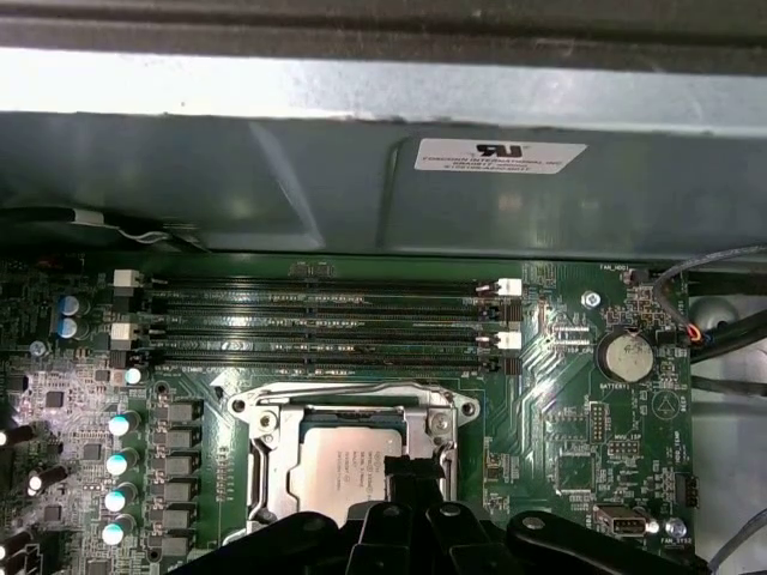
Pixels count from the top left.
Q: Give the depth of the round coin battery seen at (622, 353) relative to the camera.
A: 19.4 centimeters
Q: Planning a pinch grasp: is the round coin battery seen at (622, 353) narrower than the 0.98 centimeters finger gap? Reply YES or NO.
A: NO
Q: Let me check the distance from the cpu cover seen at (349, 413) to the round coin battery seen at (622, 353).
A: 11.5 centimeters
